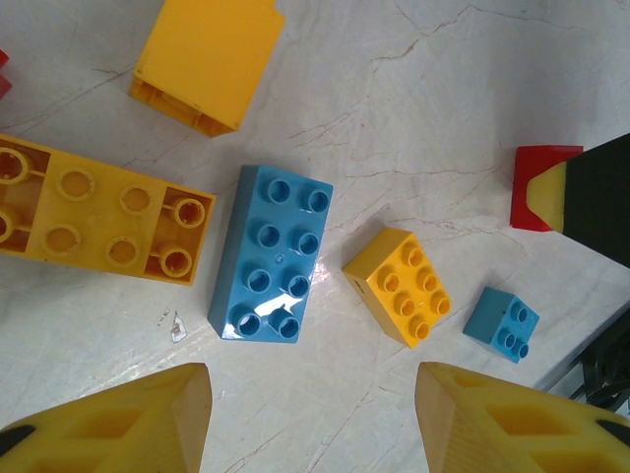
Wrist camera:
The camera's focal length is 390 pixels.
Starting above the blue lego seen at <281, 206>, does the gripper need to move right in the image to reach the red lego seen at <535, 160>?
Yes

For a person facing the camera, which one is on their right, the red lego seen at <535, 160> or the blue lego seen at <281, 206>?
The blue lego

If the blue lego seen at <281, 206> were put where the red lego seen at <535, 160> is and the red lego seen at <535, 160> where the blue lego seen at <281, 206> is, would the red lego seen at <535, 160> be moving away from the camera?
No

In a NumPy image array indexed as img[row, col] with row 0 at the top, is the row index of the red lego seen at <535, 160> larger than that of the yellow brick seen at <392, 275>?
No

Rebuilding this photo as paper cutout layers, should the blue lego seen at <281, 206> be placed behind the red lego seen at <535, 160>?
No

